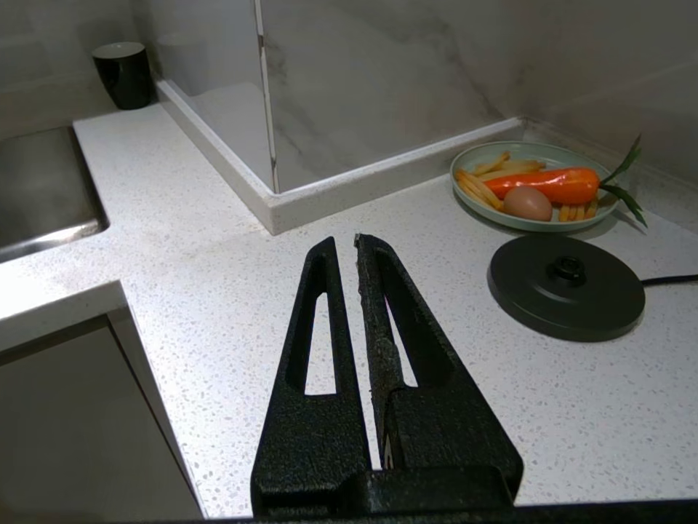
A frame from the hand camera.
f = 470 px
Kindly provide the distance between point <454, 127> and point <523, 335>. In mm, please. 318 millimeters
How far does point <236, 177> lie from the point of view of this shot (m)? 0.588 meters
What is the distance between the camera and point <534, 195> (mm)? 536 millimeters
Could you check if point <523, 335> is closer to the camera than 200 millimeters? nope
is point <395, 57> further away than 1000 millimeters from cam nope
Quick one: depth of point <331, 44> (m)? 0.464 meters
